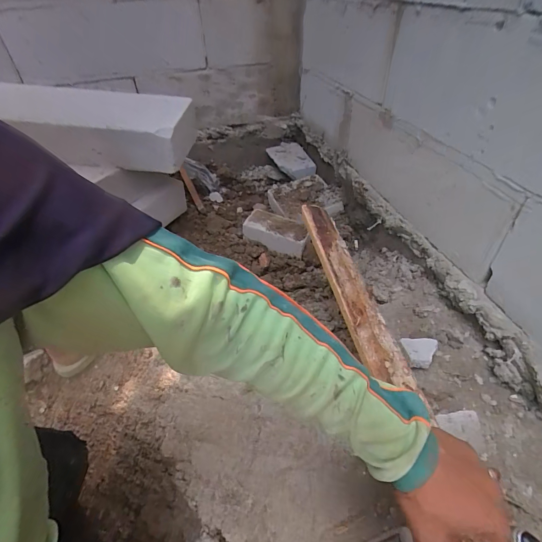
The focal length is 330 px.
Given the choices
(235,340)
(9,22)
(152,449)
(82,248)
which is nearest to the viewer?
(82,248)

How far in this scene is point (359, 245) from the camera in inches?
40.35

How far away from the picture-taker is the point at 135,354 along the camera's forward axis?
0.666m

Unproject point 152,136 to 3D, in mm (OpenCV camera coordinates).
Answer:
(-254, -287, 710)

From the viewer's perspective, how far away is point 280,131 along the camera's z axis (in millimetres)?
1347

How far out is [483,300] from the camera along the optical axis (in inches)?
23.58

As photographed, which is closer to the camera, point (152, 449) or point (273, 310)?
point (273, 310)

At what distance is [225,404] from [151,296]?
35.9cm

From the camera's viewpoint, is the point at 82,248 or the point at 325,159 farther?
the point at 325,159

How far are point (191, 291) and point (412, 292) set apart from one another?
585 millimetres

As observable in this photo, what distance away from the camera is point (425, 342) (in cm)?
59.7

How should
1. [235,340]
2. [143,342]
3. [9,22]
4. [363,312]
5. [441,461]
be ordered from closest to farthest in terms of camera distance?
[143,342]
[235,340]
[441,461]
[363,312]
[9,22]

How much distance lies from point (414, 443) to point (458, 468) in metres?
0.067

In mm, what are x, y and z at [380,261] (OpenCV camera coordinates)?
(279, -24, 844)

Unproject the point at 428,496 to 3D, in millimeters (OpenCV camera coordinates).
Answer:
(147, 211, 310)

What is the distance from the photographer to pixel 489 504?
30.9 cm

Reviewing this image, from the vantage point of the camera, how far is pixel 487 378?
22.55 inches

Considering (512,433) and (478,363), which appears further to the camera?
(478,363)

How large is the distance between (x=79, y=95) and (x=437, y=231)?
1.135 meters

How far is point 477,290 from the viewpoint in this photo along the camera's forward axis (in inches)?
24.22

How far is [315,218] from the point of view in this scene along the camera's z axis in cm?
66.7

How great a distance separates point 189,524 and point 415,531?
32.9cm

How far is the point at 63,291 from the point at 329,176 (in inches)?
40.30
